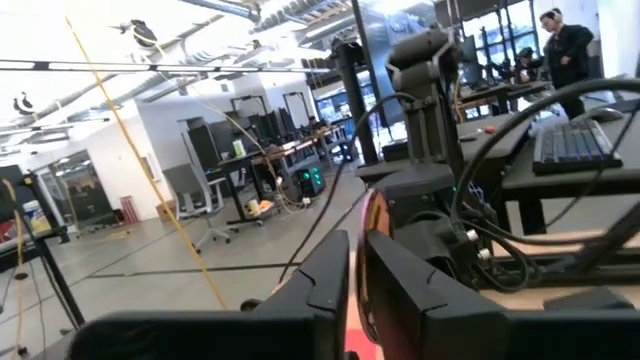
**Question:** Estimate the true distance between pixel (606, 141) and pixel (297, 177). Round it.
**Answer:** 4.2 m.

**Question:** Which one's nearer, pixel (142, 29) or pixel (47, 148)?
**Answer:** Pixel (142, 29).

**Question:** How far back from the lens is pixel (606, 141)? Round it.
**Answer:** 0.7 m.

